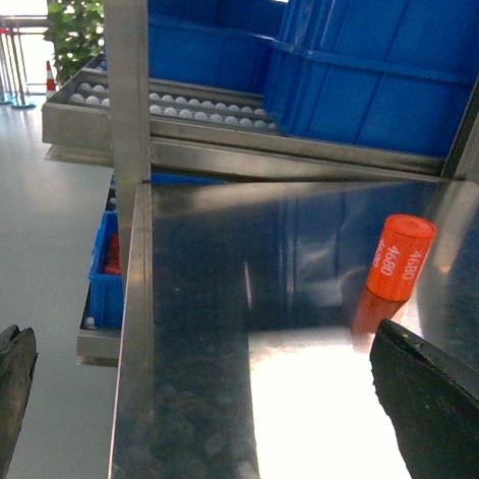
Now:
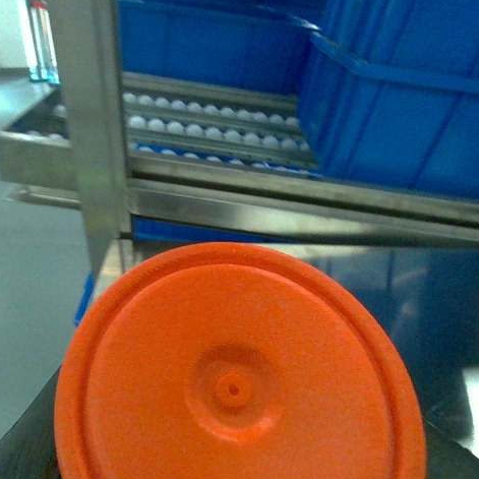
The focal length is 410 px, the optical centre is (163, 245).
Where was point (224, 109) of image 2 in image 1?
[204, 102]
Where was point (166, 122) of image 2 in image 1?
[162, 107]
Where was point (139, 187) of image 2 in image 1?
[159, 141]
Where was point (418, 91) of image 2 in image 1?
[353, 71]
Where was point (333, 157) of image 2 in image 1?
[296, 123]
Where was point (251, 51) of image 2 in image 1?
[222, 57]
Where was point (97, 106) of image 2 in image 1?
[132, 74]
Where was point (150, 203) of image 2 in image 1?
[166, 154]
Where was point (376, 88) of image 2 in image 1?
[325, 70]
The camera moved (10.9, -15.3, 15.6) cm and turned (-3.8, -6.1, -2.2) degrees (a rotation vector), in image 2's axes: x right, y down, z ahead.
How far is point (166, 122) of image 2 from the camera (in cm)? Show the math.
In image 1: (162, 107)
Lens distortion: small
Without the rotation = (162, 107) rotated by (3.8, 6.1, 2.2) degrees = (212, 76)
Shift in x = 212 - 166 = 46 px
Pixels from centre = 212 - 163 = 49 px
Depth = (focal length × move right - pixels from centre × move ahead) / shift = (410 × 10.9 - 49 × 15.6) / 46 = (4469 - 764.4) / 46 = 3704.6 / 46 = 80.5 cm
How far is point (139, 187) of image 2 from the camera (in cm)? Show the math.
In image 1: (159, 141)
Lens distortion: small
Without the rotation = (159, 141) rotated by (3.8, 6.1, 2.2) degrees = (208, 112)
Shift in y = 112 - 187 = -75 px
Pixels from centre = 112 - 245 = -133 px
Depth = (focal length × move down - pixels from centre × move ahead) / shift = (410 × (-15.3) - (-133) × 15.6) / (-75) = (-6273 - (-2074.8)) / (-75) = -4198.2 / (-75) = 56.0 cm
